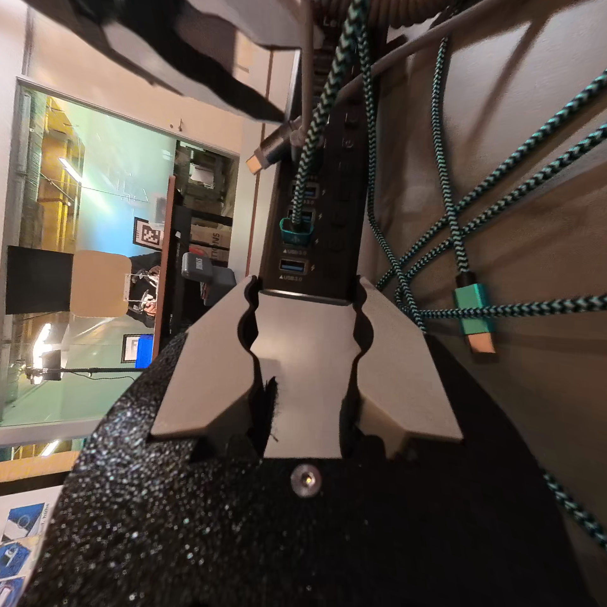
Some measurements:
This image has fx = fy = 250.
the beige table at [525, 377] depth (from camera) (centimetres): 8.2
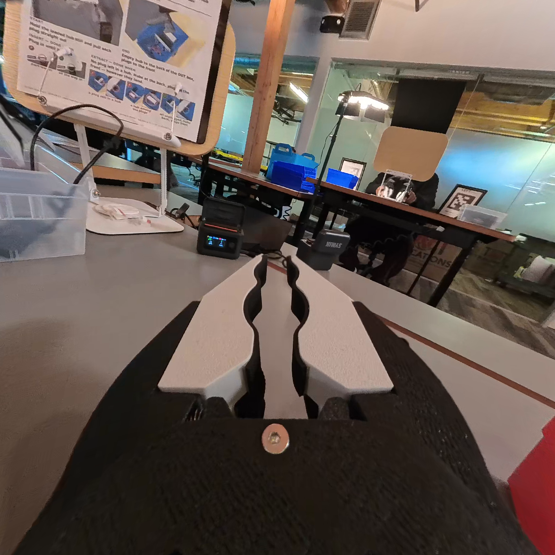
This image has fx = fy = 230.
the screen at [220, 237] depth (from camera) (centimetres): 39.8
